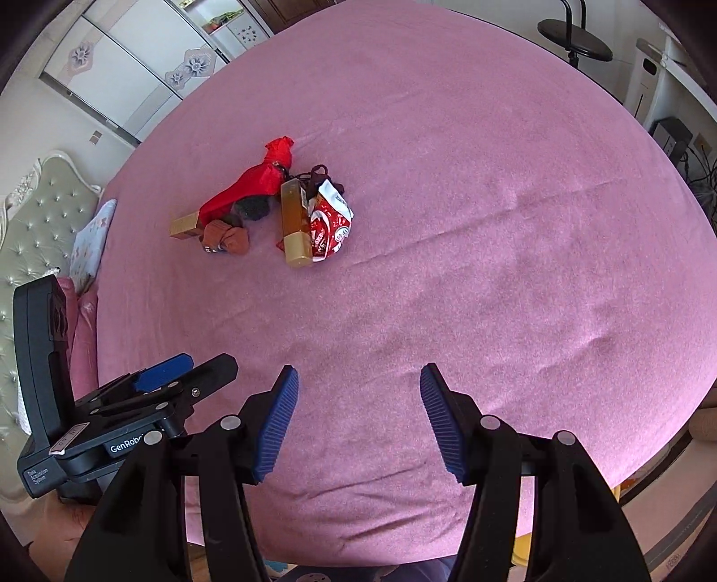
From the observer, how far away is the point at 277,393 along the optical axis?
0.096m

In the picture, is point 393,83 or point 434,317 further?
point 393,83

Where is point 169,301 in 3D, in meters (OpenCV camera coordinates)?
(-0.395, 0.001, 0.481)

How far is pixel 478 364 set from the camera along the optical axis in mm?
248

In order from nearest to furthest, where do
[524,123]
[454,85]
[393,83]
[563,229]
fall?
1. [563,229]
2. [524,123]
3. [454,85]
4. [393,83]

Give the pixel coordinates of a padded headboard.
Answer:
[40,223]

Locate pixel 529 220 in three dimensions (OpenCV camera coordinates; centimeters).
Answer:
(19.8, -9.2, 26.0)

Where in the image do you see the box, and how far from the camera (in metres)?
[183,224], 0.468 metres

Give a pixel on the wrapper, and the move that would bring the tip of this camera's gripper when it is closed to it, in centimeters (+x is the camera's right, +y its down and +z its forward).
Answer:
(331,223), offset (-3.1, -12.7, 18.6)

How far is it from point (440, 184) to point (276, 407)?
319mm

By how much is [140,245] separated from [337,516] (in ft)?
2.767

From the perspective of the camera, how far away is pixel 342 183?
373 millimetres

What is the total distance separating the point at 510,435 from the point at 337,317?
0.265 meters

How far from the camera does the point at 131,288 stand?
589 mm

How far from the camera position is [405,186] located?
332 mm

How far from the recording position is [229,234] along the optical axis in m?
0.398

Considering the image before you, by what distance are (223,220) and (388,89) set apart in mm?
385

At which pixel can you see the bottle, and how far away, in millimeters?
(295, 223), 325 millimeters

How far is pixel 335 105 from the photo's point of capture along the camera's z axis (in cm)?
43.8

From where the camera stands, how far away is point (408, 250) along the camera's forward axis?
1.006 ft

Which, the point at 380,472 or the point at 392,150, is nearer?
the point at 380,472
